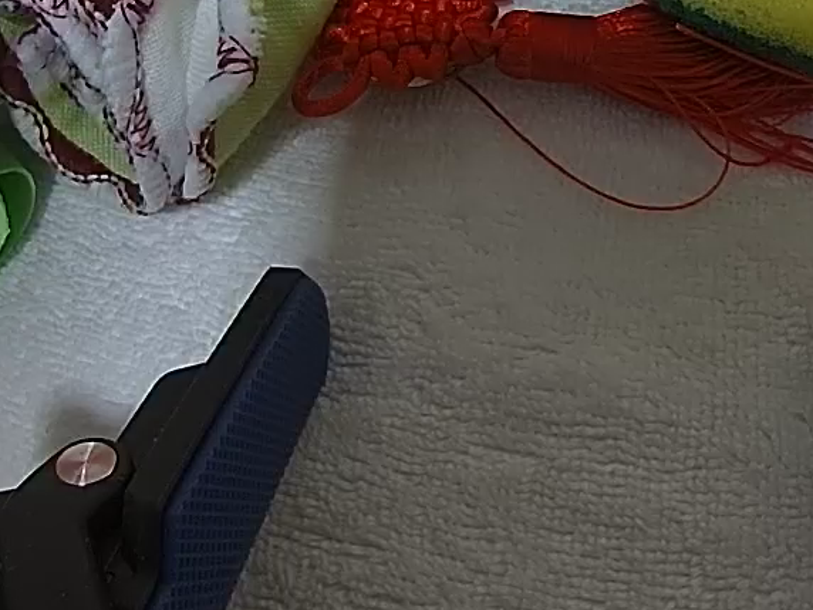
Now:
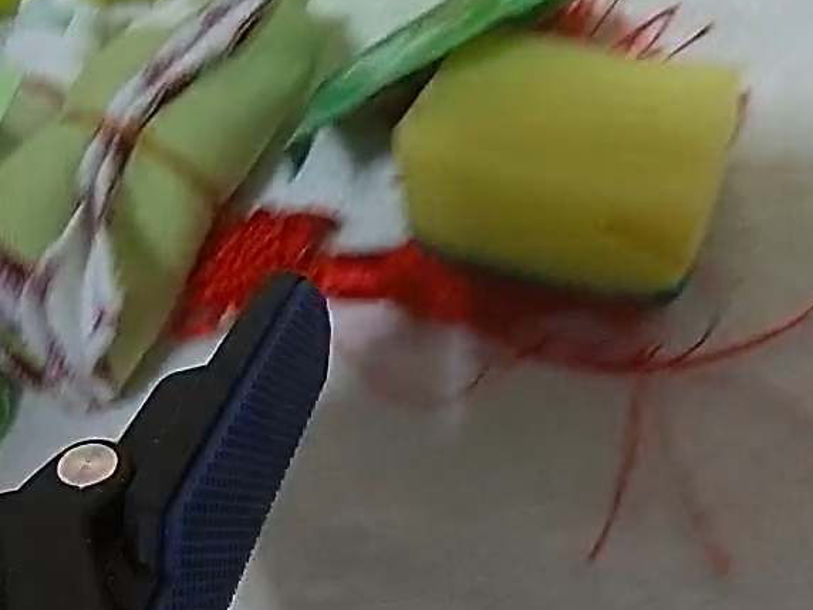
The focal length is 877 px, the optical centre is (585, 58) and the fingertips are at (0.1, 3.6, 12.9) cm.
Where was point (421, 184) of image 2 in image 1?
out of view
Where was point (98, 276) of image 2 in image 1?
[225, 1]
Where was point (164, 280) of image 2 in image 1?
[294, 32]
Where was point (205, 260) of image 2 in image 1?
[340, 18]
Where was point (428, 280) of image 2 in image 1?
[648, 57]
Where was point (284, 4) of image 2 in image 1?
out of view
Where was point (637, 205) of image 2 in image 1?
out of view
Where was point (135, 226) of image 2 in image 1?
out of view
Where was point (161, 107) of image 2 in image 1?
out of view
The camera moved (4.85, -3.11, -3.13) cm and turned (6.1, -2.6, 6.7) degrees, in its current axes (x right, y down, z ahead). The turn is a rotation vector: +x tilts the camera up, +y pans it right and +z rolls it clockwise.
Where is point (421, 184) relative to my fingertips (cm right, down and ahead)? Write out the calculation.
In image 1: out of view, so can't triangulate
Depth by eye ≈ 15.3 cm
Right of the camera = (x - centre x) · depth / focal length = (421 - 585) · 15.3 / 877 = -2.9 cm
Down from the camera = (y - centre y) · depth / focal length = (184 - 58) · 15.3 / 877 = 2.2 cm
From the fingertips = (right, down, depth) - fingertips = (-2.9, 2.2, 15.3) - (0.1, 3.6, 12.9) = (-3.0, -1.4, 2.4) cm
Would closing now pinch that exact spot? no
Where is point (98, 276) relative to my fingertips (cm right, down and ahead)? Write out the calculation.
In image 1: (225, 1)
Lens distortion: too large to triangulate
Depth by eye ≈ 14.2 cm
Right of the camera ≈ -9.1 cm
Down from the camera ≈ 4.1 cm
From the fingertips = (right, down, depth) - fingertips = (-9.1, 4.1, 14.2) - (0.1, 3.6, 12.9) = (-9.2, 0.5, 1.3) cm
Would closing now pinch that exact spot? no
